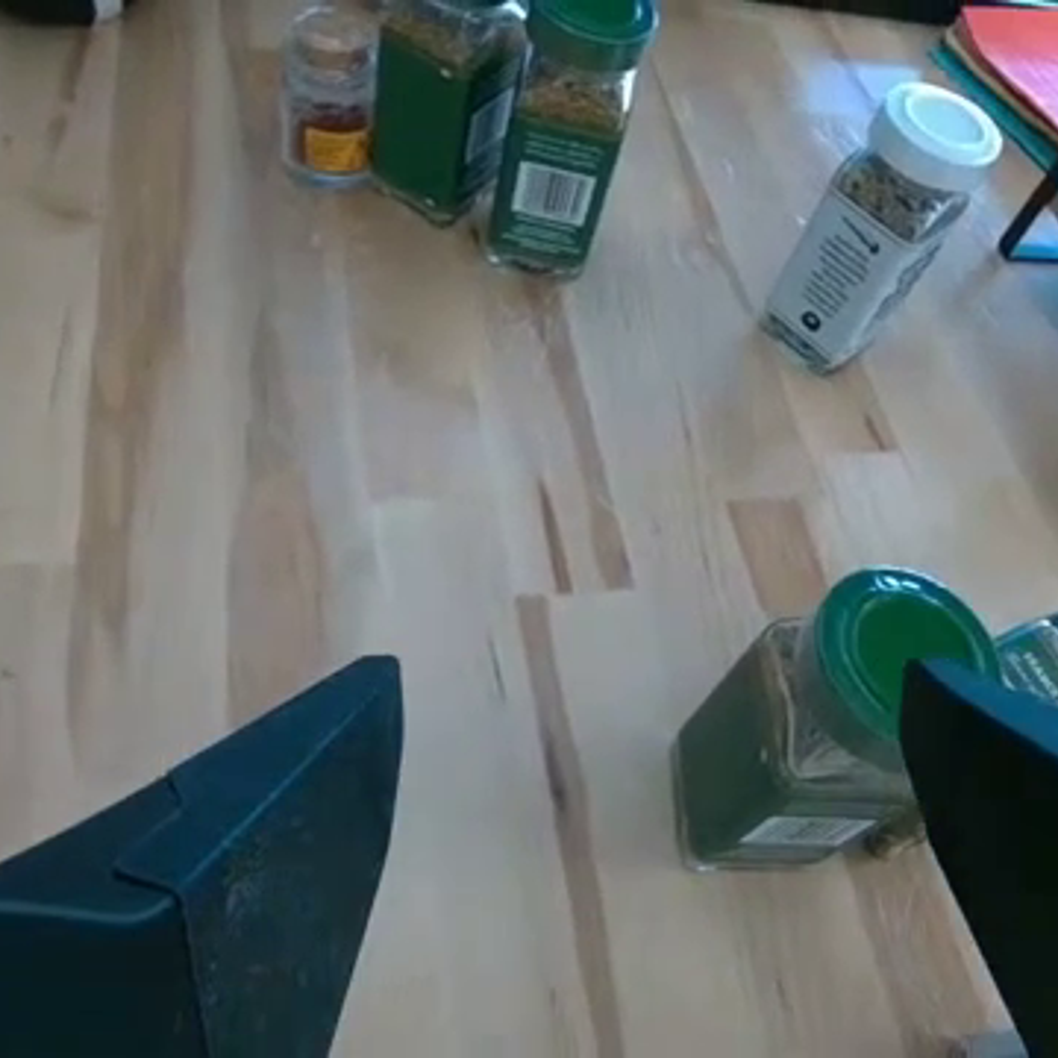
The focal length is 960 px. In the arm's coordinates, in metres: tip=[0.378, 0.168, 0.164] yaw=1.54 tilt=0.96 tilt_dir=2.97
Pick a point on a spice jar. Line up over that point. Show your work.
Spice jar: at (565, 177)
Spot straight below the gripper: (478, 963)
Offset right in the image ≈ 0.013 m
Offset up in the image ≈ 0.266 m
Image right, in the arm's axes = (cos(yaw), sin(yaw)) = (cos(1.54), sin(1.54)) = (0.031, 1.000)
Image up, in the arm's axes = (-sin(yaw), cos(yaw)) = (-1.000, 0.031)
Move = offset right × image right + offset up × image up = 0.013 × (0.031, 1.000) + 0.266 × (-1.000, 0.031) = (-0.266, 0.021) m
Target = tip + move = (0.378, 0.168) + (-0.266, 0.021) = (0.112, 0.189) m
Length of the move = √((-0.266)² + 0.021²) = 0.267 m
Already lined up (within 0.02 m)? 0.267 ≥ 0.02, so no
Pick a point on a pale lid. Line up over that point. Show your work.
Pale lid: at (933, 130)
Spot straight below the gripper: (478, 963)
Offset right in the image ≈ 0.132 m
Offset up in the image ≈ 0.254 m
Image right, in the arm's axes = (cos(yaw), sin(yaw)) = (cos(1.54), sin(1.54)) = (0.031, 1.000)
Image up, in the arm's axes = (-sin(yaw), cos(yaw)) = (-1.000, 0.031)
Move = offset right × image right + offset up × image up = 0.132 × (0.031, 1.000) + 0.254 × (-1.000, 0.031) = (-0.250, 0.140) m
Target = tip + move = (0.378, 0.168) + (-0.250, 0.140) = (0.128, 0.308) m
Length of the move = √((-0.250)² + 0.140²) = 0.287 m
Already lined up (within 0.02 m)? 0.287 ≥ 0.02, so no
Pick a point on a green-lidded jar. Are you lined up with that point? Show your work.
Green-lidded jar: at (789, 747)
Spot straight below the gripper: (478, 963)
Offset right in the image ≈ 0.060 m
Offset up in the image ≈ 0.035 m
Image right, in the arm's axes = (cos(yaw), sin(yaw)) = (cos(1.54), sin(1.54)) = (0.031, 1.000)
Image up, in the arm's axes = (-sin(yaw), cos(yaw)) = (-1.000, 0.031)
Move = offset right × image right + offset up × image up = 0.060 × (0.031, 1.000) + 0.035 × (-1.000, 0.031) = (-0.033, 0.061) m
Target = tip + move = (0.378, 0.168) + (-0.033, 0.061) = (0.345, 0.229) m
Length of the move = √((-0.033)² + 0.061²) = 0.069 m
Lined up (within 0.02 m)? 0.069 ≥ 0.02, so no
